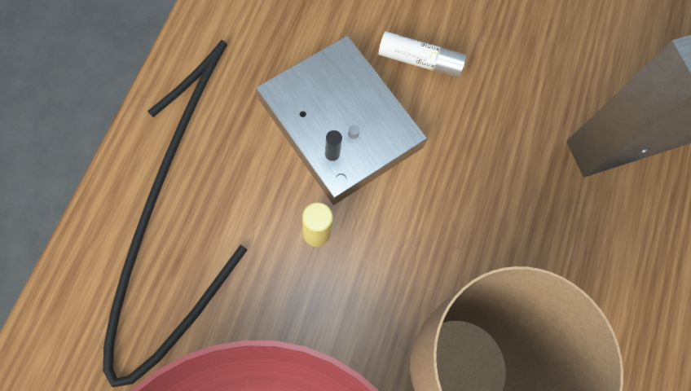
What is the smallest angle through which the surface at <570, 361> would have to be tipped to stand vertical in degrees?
3

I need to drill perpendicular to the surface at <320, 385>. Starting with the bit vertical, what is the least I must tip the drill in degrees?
53

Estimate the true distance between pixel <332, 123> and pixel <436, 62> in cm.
9.5

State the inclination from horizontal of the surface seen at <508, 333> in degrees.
81

